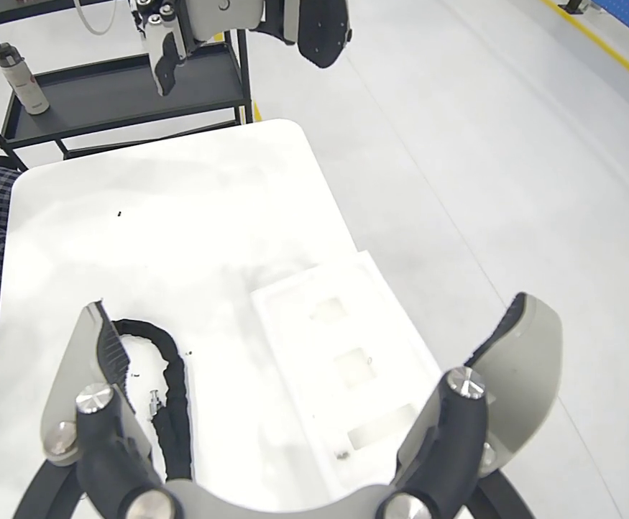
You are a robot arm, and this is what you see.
In camera coordinates, point (x=442, y=190) has a depth of 1.55 m.
Of the two, point (x=236, y=472) and point (x=57, y=428), the farther is point (x=236, y=472).
The z-distance from the camera to point (x=599, y=31) is 2.46 m.
Point (x=442, y=190) lies at a distance from point (x=324, y=385) of about 1.32 m.
Point (x=599, y=31) lies at a distance from point (x=57, y=428) of about 3.60 m.
